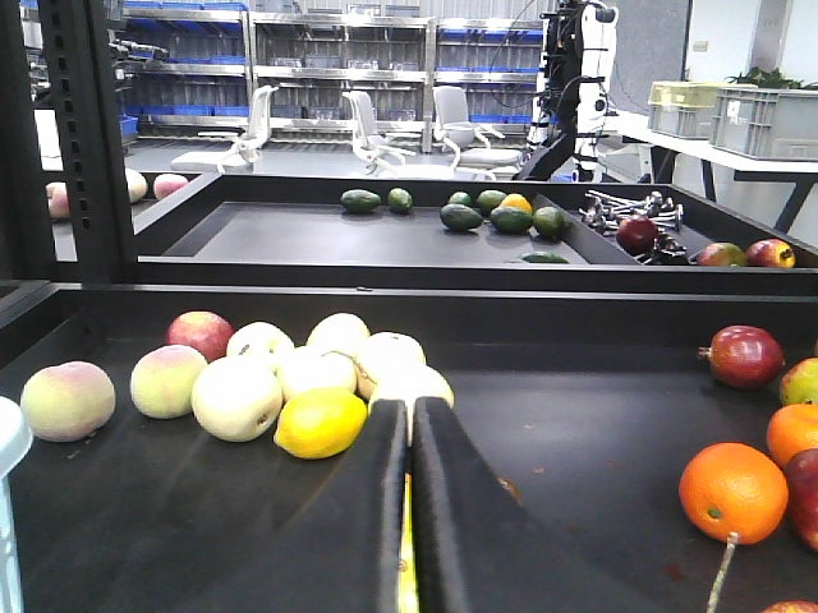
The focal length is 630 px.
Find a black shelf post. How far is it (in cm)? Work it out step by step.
Pixel: (74, 28)
Edge pixels: (60, 145), (120, 136)
Size in pixels = √((120 - 60)² + (145 - 136)²) = 61 px
Actual size ≈ 8.0 cm
Depth = focal length × actual size / size in pixels = 630 × 8.0 / 61 = 82.6 cm
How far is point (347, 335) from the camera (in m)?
0.731
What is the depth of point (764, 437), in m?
0.671
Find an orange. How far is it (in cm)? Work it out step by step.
Pixel: (731, 485)
Edge pixels: (711, 537), (755, 450)
Size in pixels = √((755 - 711)² + (537 - 450)²) = 97 px
Actual size ≈ 7.9 cm
Depth = focal length × actual size / size in pixels = 630 × 7.9 / 97 = 51.3 cm
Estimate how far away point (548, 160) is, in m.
2.527
